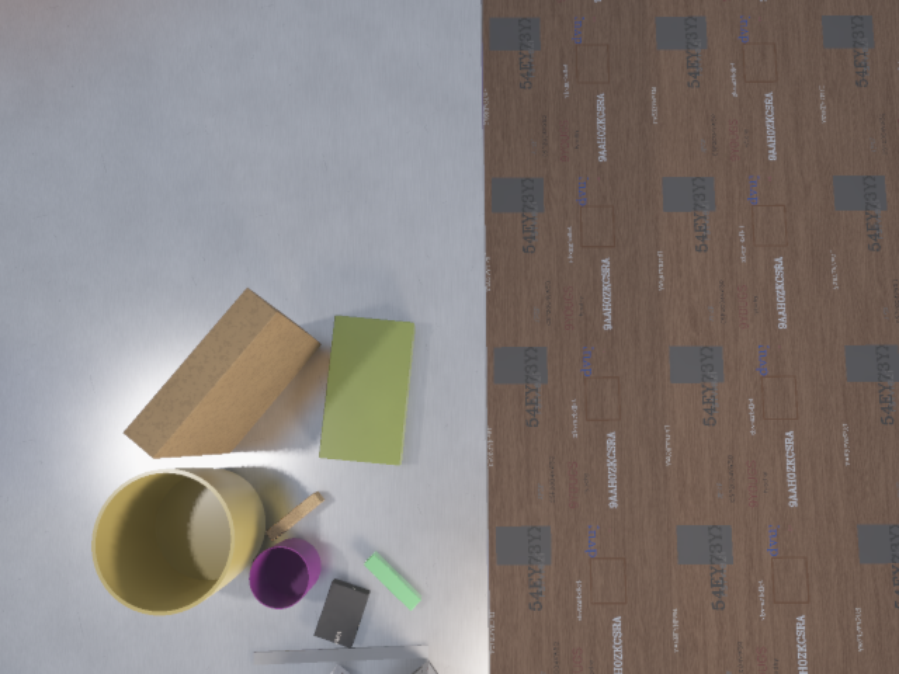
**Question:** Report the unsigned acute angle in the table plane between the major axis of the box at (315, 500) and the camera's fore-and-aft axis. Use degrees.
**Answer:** 52

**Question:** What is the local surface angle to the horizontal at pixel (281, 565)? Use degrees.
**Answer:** 0

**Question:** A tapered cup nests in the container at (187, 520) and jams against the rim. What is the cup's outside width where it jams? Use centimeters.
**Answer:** 11.9

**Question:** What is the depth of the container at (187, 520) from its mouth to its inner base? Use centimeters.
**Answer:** 13.1

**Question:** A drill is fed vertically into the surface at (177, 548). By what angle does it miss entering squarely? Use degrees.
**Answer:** 0

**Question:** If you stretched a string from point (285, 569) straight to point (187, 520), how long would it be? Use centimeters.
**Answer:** 11.6

